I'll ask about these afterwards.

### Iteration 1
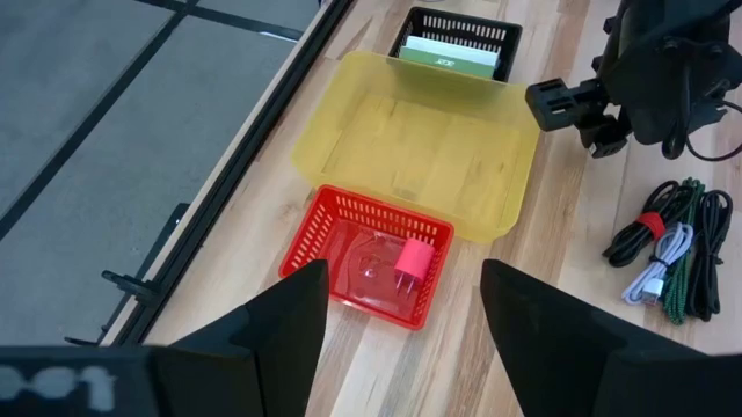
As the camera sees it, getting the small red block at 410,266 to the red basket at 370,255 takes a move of 4 centimetres left, 1 centimetre up and 4 centimetres forward.

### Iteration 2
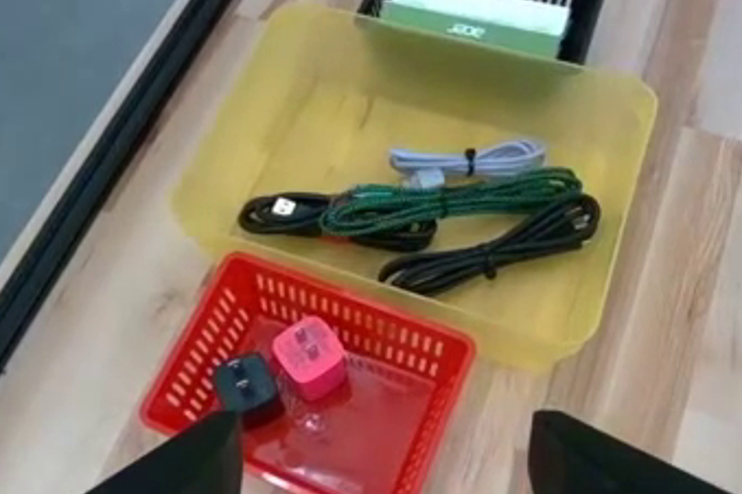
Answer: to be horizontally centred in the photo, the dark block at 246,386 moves right.
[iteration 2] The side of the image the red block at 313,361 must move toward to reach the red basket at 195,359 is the left.
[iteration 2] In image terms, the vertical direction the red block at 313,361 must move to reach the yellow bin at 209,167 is up.
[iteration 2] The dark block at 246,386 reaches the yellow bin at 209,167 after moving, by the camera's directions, 3 centimetres left, 13 centimetres up and 6 centimetres forward.
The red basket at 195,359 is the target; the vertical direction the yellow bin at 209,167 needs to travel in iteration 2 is down.
